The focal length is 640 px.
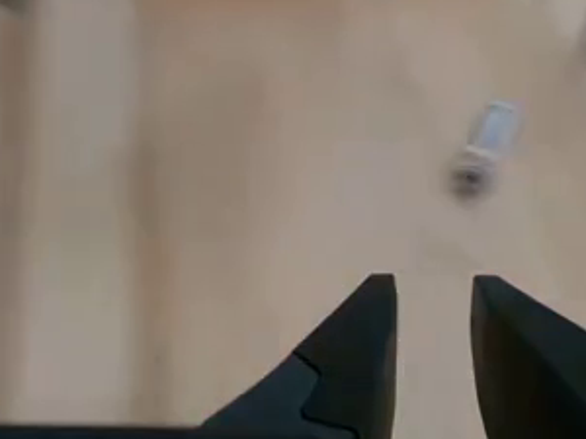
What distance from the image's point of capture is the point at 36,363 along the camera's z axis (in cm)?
21.3

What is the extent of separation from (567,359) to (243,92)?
216 mm

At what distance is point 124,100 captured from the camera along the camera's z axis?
0.268 metres

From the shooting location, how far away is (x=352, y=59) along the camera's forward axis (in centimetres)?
27.5

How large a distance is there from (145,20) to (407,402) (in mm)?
201

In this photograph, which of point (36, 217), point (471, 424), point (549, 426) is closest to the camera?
point (549, 426)

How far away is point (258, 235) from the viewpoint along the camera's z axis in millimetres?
234

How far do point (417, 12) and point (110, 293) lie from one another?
0.182m

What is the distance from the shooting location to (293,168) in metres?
0.247

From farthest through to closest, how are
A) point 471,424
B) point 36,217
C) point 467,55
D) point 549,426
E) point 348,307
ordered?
point 467,55 > point 36,217 > point 471,424 > point 348,307 > point 549,426

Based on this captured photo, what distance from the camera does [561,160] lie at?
0.243 m

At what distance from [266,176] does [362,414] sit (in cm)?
18.9

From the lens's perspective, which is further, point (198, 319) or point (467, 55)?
point (467, 55)

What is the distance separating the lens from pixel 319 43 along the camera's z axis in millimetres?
280

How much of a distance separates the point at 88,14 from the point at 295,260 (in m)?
0.156

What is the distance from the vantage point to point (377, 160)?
9.75 inches

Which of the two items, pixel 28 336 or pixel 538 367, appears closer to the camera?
pixel 538 367

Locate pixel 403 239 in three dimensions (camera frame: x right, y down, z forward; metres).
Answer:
(0.041, 0.007, 0.229)

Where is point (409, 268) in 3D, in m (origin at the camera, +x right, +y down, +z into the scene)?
(0.042, 0.017, 0.223)

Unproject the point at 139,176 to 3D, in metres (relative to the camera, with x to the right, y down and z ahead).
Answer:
(-0.057, -0.017, 0.249)

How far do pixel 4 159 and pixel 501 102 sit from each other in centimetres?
19.9

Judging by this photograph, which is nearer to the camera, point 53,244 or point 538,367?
point 538,367

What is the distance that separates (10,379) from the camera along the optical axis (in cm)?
21.1
